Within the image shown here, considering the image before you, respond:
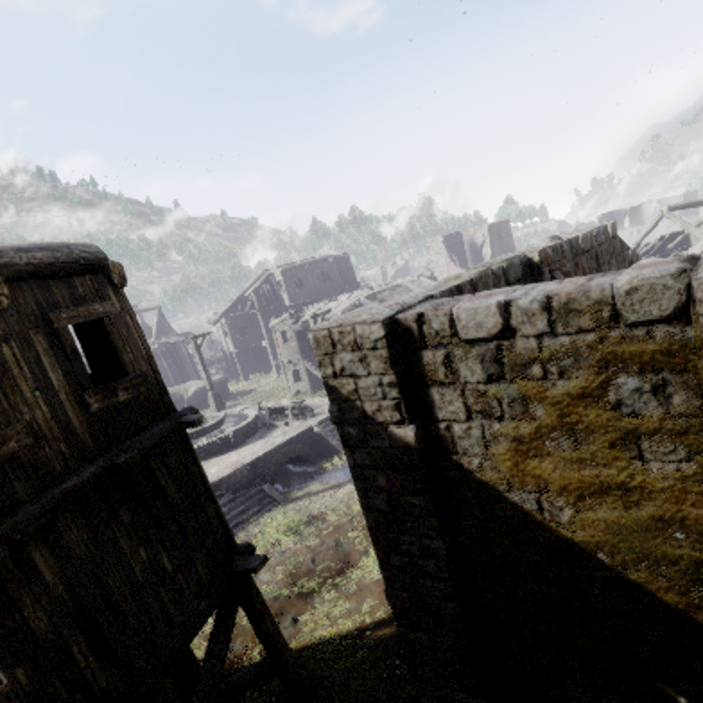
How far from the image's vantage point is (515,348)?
6112 millimetres

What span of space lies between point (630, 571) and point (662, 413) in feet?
6.55

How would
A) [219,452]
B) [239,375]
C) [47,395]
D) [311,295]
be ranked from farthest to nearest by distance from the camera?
[239,375], [311,295], [219,452], [47,395]

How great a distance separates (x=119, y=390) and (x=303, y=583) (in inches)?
406

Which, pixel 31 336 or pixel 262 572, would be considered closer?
pixel 31 336

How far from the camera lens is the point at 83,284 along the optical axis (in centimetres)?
903

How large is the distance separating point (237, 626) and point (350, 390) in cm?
1097

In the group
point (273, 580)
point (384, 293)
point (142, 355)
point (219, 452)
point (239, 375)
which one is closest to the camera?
point (142, 355)

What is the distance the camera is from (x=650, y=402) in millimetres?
5356

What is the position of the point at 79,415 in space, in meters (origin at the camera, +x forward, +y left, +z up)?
(8.22, 3.62, -0.89)

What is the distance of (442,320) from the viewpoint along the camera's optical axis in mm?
6658

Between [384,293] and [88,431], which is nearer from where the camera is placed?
[88,431]

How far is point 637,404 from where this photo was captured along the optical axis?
5443mm

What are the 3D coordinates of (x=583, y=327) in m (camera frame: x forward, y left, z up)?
(5.59, -2.35, 0.25)

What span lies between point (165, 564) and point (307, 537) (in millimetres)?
11040

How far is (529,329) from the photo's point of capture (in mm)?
5974

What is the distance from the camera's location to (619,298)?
526 centimetres

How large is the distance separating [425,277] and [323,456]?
69.1 feet

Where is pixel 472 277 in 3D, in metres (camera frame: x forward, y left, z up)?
(9.08, -1.94, 1.17)

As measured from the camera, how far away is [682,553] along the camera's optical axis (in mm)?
5508

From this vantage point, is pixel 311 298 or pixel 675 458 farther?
pixel 311 298

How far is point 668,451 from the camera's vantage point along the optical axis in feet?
17.6

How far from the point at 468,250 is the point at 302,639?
167ft
